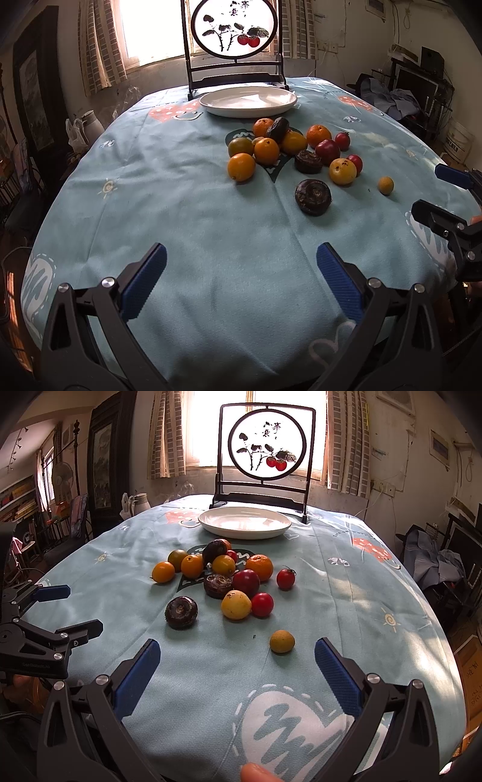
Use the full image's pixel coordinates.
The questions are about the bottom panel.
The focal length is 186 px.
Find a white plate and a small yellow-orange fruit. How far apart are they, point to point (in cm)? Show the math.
White plate: pixel (244, 522), depth ≈ 52.5 cm
Small yellow-orange fruit: pixel (282, 642), depth ≈ 18.5 cm
Difference in the image plane ≈ 24.9 cm
Depth difference = 52.5 − 18.5 = 34.0 cm
Distance = √(difference in the image plane² + depth difference²) = √(24.9² + 34.0²) = 42.1 cm
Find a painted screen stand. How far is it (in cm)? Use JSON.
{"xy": [265, 456], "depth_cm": 54.6}
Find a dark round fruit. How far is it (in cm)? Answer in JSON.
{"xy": [181, 612], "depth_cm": 21.5}
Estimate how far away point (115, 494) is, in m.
1.234
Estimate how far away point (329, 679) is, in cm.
8.7
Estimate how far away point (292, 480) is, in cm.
108.0
